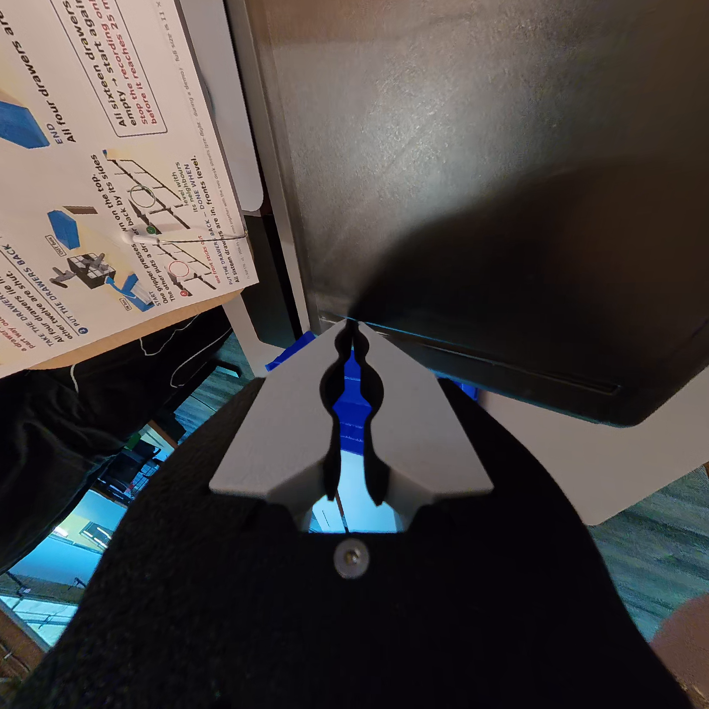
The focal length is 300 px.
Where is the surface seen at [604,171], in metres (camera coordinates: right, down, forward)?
(0.064, -0.047, 0.077)

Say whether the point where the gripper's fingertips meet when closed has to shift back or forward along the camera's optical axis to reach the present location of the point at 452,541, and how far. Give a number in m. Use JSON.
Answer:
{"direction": "back", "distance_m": 0.100}

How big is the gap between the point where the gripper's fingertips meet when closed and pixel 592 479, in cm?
54.5

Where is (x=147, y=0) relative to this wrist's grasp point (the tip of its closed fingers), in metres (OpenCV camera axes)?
(-0.124, -0.198, 0.026)

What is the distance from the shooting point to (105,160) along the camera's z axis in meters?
0.216

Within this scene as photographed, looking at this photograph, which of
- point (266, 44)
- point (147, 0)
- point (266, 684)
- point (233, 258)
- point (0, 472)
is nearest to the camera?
point (266, 684)

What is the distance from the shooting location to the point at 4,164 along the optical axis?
0.190 meters

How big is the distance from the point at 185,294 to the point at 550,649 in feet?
1.120

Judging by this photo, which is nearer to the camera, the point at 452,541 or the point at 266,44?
the point at 452,541

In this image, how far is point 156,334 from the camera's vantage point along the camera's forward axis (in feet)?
4.183

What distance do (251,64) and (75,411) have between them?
4.241 ft

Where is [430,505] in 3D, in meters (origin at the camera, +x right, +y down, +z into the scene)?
(0.016, 0.032, 0.062)

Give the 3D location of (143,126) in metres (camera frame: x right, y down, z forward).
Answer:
(-0.152, -0.165, 0.214)

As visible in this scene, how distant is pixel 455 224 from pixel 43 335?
1.086ft

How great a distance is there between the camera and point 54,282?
0.774 ft

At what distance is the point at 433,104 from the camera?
0.268 ft

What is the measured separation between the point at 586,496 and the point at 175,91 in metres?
0.745

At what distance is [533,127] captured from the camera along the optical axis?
76 mm

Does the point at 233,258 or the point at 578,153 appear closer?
the point at 578,153

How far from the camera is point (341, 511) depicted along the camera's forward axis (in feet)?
3.833

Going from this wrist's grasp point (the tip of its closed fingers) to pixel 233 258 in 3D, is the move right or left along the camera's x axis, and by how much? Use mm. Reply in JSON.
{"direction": "left", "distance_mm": 122}

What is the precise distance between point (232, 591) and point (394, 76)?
0.122 meters

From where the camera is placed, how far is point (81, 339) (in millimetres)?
268

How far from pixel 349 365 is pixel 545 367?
416mm

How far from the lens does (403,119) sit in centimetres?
8.7

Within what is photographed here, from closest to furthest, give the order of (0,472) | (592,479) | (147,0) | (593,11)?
(593,11), (147,0), (592,479), (0,472)
